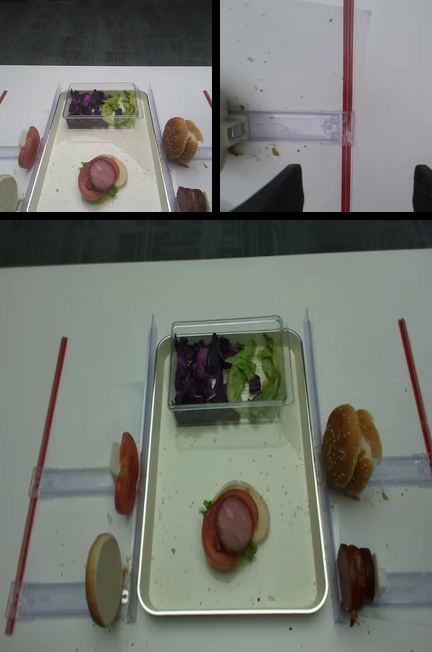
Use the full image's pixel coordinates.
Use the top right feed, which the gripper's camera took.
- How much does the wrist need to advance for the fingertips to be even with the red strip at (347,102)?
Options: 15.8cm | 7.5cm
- 15.8cm
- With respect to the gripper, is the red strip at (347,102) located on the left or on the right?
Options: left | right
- left
